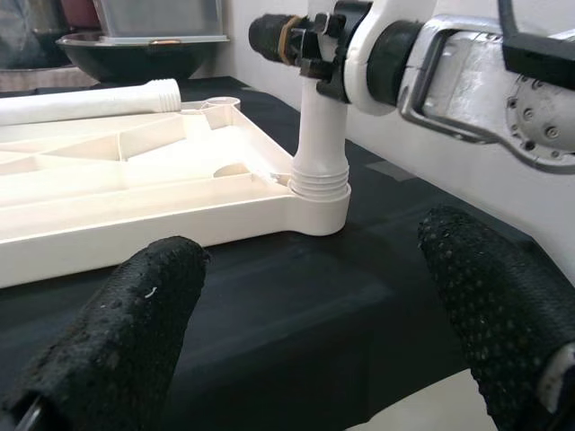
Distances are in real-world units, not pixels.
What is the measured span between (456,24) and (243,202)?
174 millimetres

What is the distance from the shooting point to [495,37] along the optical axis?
0.512ft

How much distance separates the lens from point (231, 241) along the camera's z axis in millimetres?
287

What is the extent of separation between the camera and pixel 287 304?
0.234m

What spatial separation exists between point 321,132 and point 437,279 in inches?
7.50

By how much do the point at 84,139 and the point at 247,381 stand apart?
33.1cm

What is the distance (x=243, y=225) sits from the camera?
0.282 m

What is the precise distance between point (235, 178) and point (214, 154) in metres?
0.119

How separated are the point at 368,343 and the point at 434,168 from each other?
0.249 m

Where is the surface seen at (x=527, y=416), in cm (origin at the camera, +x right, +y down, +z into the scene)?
(3.9, 3.3, 6.1)

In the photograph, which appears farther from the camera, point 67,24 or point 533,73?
point 67,24

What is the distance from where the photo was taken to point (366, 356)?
0.252 meters

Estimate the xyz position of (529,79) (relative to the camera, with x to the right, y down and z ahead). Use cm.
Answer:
(9.6, -5.6, 14.8)

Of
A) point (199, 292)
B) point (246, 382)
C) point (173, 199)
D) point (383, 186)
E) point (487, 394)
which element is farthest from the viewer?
point (383, 186)

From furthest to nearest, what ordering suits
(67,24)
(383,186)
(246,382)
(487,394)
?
(67,24)
(383,186)
(246,382)
(487,394)

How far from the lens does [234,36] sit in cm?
78.0

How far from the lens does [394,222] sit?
1.087 ft

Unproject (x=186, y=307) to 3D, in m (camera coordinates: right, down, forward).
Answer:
(-0.024, 0.021, 0.085)

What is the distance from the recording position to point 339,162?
0.281 meters

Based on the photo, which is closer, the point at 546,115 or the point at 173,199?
the point at 546,115

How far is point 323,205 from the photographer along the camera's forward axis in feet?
0.940

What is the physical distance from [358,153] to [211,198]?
0.259 m

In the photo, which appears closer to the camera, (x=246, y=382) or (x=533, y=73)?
(x=533, y=73)
